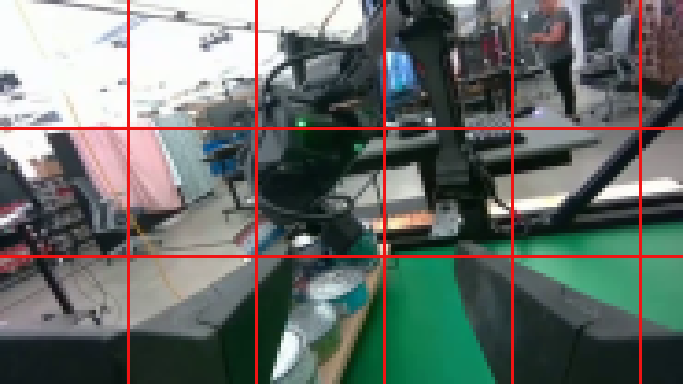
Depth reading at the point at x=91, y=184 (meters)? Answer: I'd say 4.4 m.
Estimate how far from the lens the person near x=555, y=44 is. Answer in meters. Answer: Looks like 3.7 m.
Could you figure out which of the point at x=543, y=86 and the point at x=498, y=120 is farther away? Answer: Farther: the point at x=543, y=86
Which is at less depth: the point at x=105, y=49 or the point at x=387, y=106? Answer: the point at x=387, y=106
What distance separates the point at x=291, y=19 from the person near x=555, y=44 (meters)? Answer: Close to 3.1 m.
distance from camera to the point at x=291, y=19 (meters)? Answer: 4.5 m from the camera.
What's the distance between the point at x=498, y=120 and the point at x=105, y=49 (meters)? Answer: 5.5 m or so.
